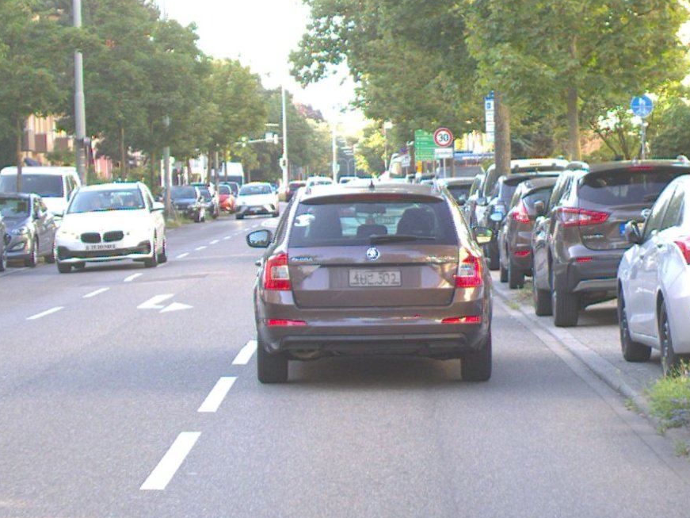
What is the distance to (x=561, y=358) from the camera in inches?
854

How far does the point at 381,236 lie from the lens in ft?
61.3

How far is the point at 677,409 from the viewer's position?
15940 millimetres

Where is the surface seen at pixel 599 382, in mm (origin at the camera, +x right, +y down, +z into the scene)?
(1816, 875, 19347)

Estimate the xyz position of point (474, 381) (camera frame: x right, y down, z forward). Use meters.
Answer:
(0.94, 0.88, 19.70)

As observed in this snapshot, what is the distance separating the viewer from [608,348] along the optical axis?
2257 cm

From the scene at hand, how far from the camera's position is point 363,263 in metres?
18.7

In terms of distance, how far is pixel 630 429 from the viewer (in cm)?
1610

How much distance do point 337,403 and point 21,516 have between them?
231 inches

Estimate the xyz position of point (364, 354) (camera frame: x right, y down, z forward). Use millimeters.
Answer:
(133, 654, 18790)

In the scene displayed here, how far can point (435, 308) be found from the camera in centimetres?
1868

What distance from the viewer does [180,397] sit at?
18.6m

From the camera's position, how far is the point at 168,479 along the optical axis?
13.8 m
